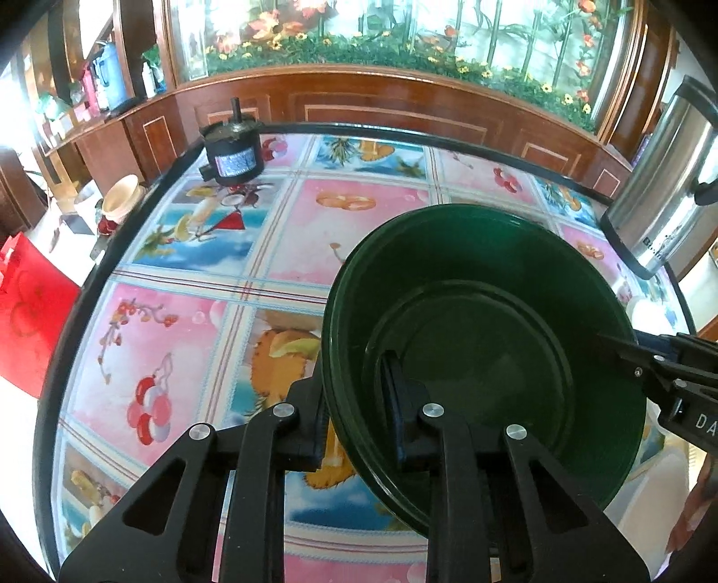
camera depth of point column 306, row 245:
20.6 cm.
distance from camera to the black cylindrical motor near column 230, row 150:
21.8 cm.
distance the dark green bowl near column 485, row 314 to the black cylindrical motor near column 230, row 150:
25.7 cm.
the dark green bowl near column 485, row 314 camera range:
16.5 cm.
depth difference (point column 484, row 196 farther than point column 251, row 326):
9.3 cm.
